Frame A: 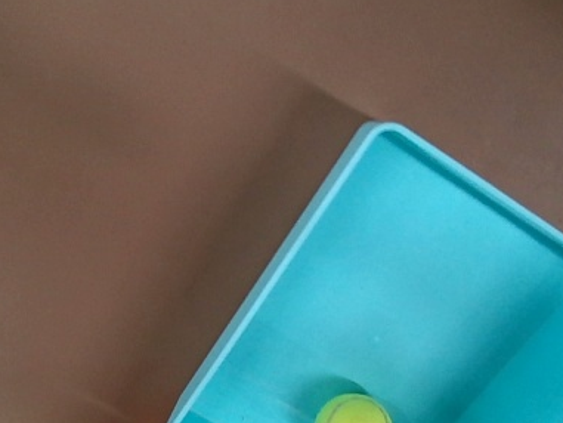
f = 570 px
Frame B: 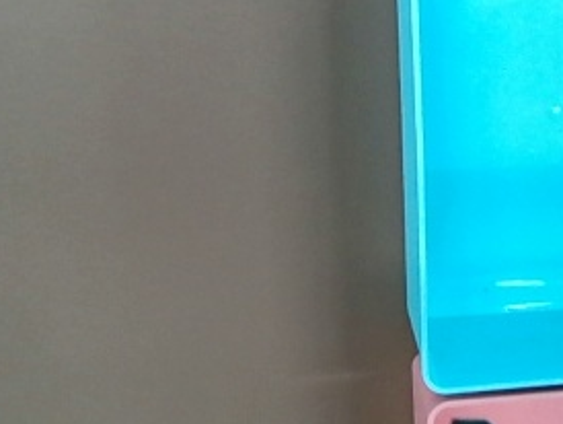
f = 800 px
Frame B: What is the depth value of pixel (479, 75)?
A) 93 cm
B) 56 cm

B

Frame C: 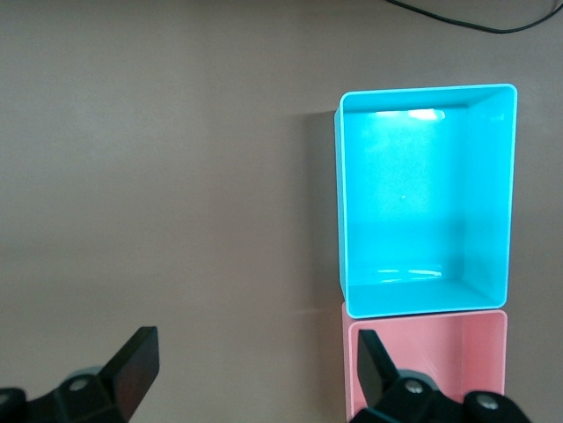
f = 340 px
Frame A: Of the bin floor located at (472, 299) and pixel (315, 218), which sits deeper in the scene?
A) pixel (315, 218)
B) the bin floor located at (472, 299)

B

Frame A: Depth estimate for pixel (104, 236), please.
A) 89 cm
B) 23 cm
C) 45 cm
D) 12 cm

C

